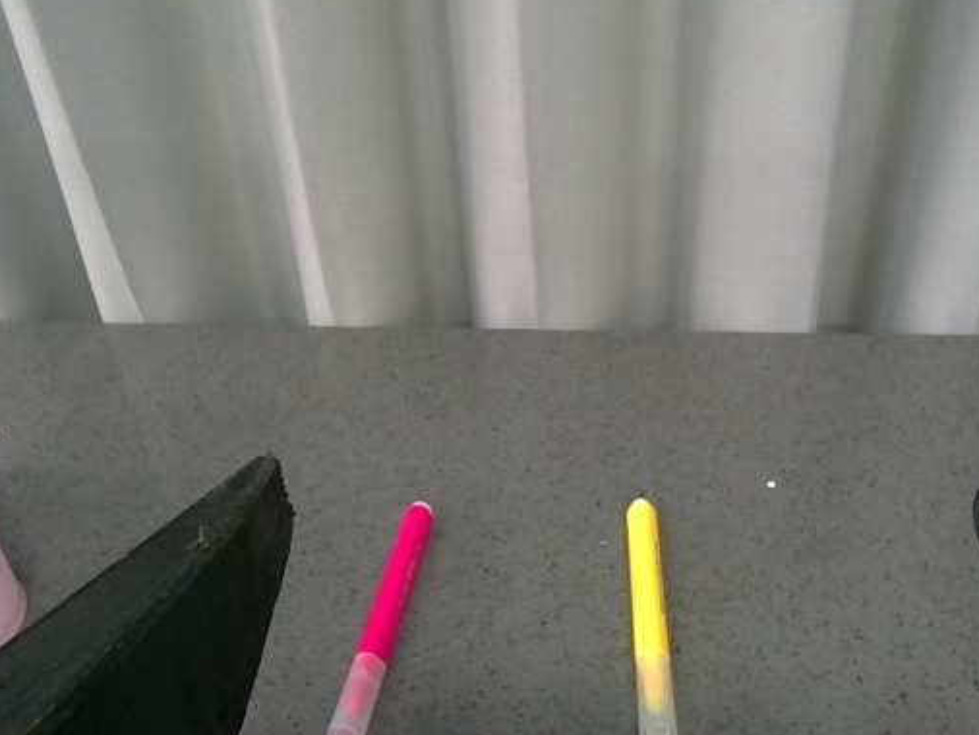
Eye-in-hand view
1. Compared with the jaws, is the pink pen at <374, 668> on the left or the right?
My answer: left.
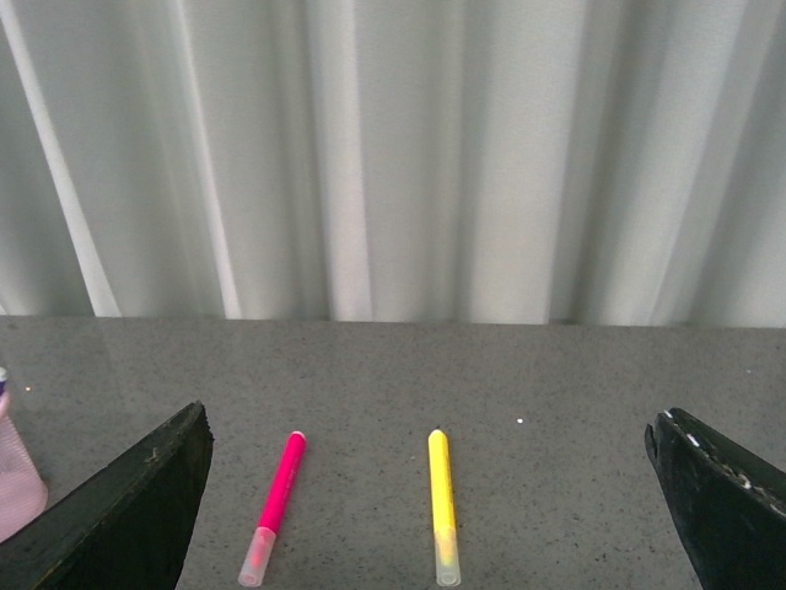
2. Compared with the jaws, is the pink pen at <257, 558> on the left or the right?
My answer: left.
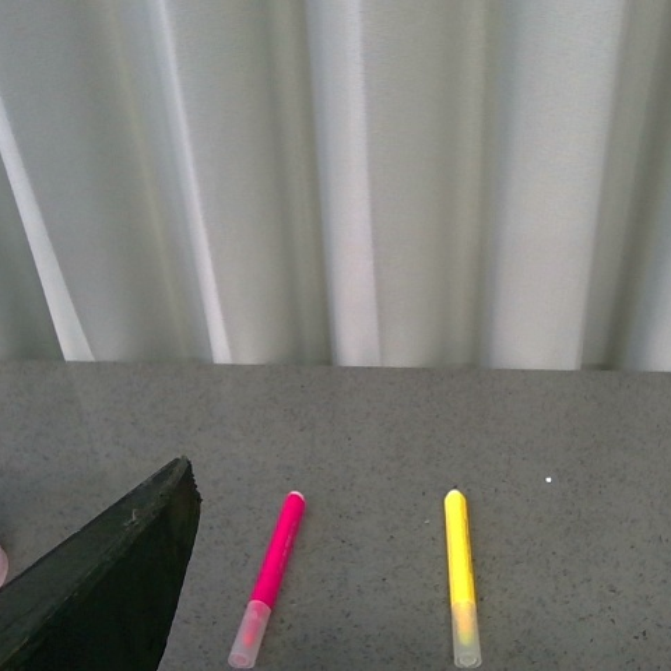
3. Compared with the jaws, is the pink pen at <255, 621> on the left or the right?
My answer: left.
